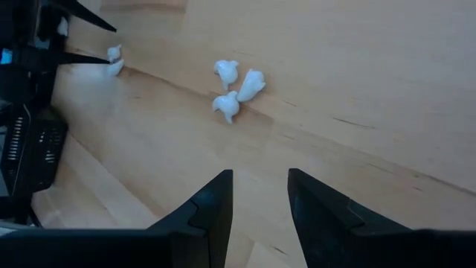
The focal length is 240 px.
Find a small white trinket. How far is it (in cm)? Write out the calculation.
Location: (225, 103)
Edge pixels: (223, 111), (237, 93)
Size in the image = √((237 - 223)² + (111 - 93)²) = 23 px
True size ≈ 1.9 cm
Distance = focal length · true size / size in the image = 240 · 1.9 / 23 = 19.8 cm
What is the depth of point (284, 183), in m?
0.172
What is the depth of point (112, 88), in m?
0.325
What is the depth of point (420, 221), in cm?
12.5
